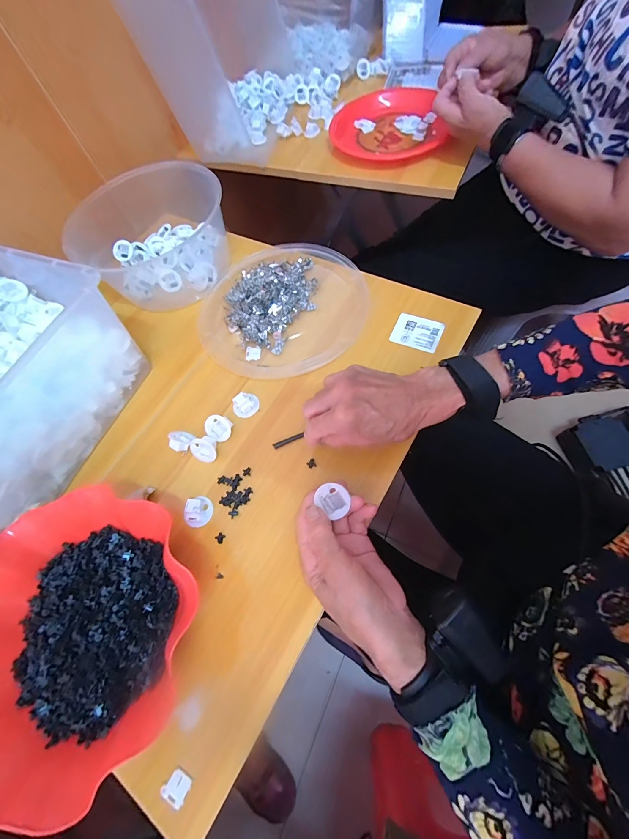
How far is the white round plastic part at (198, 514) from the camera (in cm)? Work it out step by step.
Endpoints: (198, 496), (198, 528)
Real span ≈ 3.5 cm
Span in pixels = 528 − 496 = 32 px
Focal length ≈ 320 px
Depth = focal length × real span ÷ span in pixels = 320 × 3.5 ÷ 32 = 35.0 cm
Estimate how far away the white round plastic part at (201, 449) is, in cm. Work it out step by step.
Endpoints: (189, 449), (216, 449)
Real span ≈ 3.1 cm
Span in pixels = 216 − 189 = 27 px
Depth = focal length × real span ÷ span in pixels = 320 × 3.1 ÷ 27 = 36.7 cm
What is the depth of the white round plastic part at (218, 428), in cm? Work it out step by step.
Endpoints: (204, 427), (232, 427)
Real span ≈ 3.3 cm
Span in pixels = 232 − 204 = 28 px
Depth = focal length × real span ÷ span in pixels = 320 × 3.3 ÷ 28 = 37.7 cm
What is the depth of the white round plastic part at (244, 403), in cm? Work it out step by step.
Endpoints: (232, 405), (260, 405)
Real span ≈ 3.4 cm
Span in pixels = 260 − 232 = 28 px
Depth = focal length × real span ÷ span in pixels = 320 × 3.4 ÷ 28 = 38.9 cm
